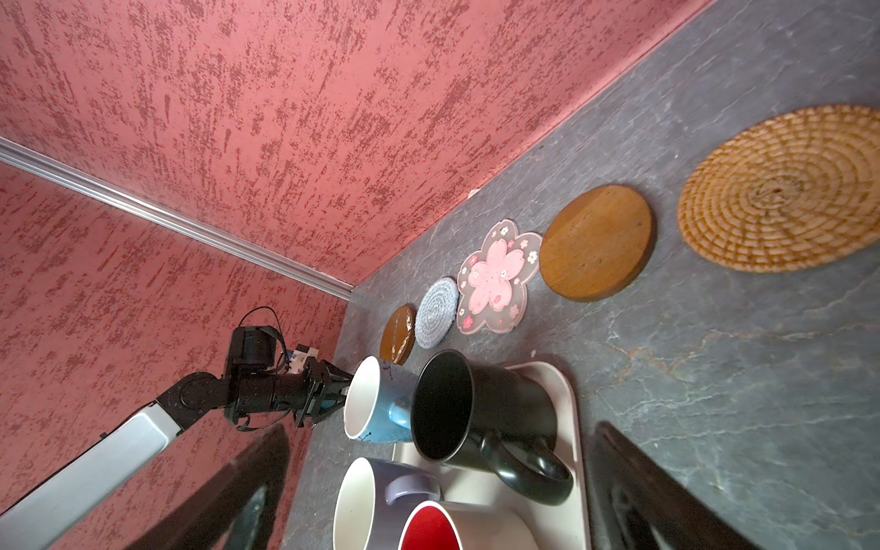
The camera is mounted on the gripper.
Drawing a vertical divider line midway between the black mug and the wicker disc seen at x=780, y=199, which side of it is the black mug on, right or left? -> left
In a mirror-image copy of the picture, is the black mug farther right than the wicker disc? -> yes
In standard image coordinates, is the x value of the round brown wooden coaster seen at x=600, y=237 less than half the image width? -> no
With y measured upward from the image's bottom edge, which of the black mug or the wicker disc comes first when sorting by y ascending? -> the black mug
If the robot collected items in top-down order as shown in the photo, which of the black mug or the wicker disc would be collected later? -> the black mug
